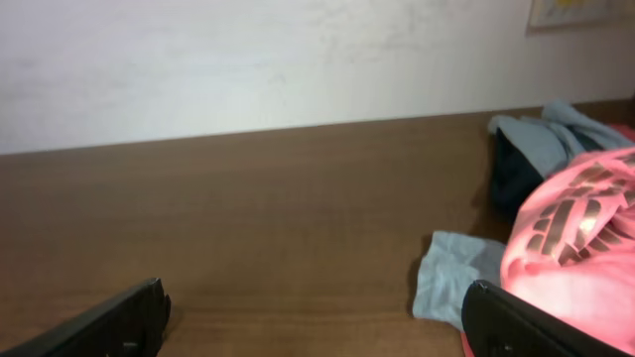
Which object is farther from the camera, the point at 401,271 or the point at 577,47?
the point at 577,47

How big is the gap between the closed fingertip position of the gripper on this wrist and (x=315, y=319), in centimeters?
20.3

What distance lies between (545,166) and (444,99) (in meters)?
0.25

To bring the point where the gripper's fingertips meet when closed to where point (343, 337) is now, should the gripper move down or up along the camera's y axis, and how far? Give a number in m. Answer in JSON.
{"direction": "down", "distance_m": 0.096}

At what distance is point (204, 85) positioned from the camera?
593 millimetres

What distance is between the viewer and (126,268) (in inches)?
14.01

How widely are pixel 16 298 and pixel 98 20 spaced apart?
17.42 inches

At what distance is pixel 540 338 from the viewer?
0.07 metres

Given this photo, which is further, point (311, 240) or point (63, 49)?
point (63, 49)

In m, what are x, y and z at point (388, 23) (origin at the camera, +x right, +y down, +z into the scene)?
(0.122, -0.256, 0.531)

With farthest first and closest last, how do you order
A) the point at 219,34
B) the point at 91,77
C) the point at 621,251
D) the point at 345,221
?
1. the point at 91,77
2. the point at 219,34
3. the point at 345,221
4. the point at 621,251

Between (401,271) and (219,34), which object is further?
(219,34)

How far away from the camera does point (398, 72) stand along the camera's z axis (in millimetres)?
573

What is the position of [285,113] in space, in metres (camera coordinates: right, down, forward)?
(-0.056, -0.123, 0.618)

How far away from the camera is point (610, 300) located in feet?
0.67

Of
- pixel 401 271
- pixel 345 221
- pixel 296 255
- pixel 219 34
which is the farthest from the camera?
pixel 219 34

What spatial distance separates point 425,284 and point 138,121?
23.78 inches

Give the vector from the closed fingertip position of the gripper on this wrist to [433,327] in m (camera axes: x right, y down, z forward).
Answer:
(0.096, 0.087, 0.164)

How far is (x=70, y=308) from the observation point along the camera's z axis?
316 millimetres

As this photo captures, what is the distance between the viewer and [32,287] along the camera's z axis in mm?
347

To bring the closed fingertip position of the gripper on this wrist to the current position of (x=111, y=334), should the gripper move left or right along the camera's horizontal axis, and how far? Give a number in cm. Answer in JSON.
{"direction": "left", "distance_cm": 4.4}

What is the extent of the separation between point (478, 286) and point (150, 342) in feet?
0.30

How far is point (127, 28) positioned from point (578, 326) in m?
0.69

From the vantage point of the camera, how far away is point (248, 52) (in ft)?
1.83

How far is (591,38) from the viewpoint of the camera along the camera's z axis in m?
0.54

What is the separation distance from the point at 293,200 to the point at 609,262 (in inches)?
12.35

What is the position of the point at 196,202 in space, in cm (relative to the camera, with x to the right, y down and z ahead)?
(-16.5, 3.5, 45.2)
